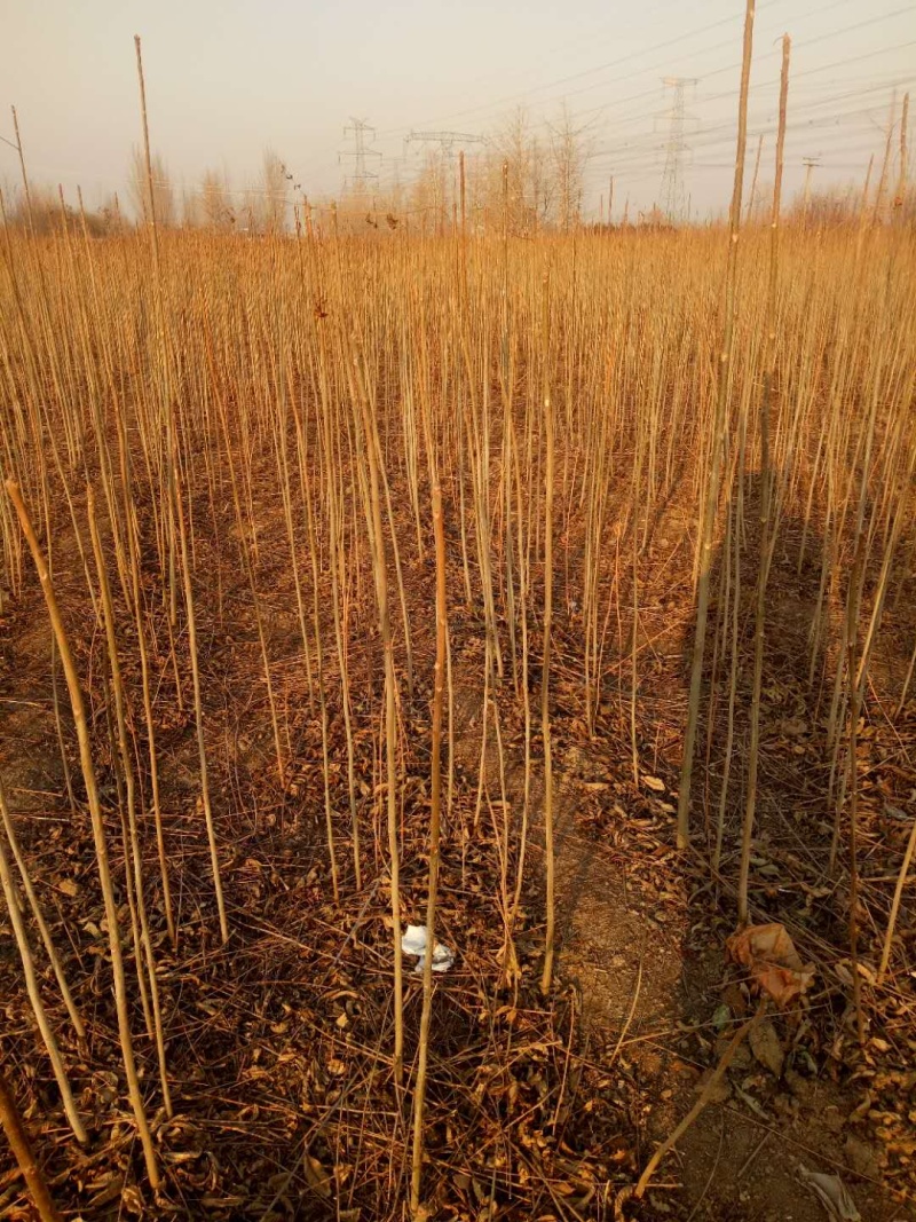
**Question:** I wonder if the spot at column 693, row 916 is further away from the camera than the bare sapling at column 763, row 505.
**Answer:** yes

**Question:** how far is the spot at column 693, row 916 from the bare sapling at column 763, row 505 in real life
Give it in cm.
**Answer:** 108.3

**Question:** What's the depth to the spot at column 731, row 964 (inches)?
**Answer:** 81.6

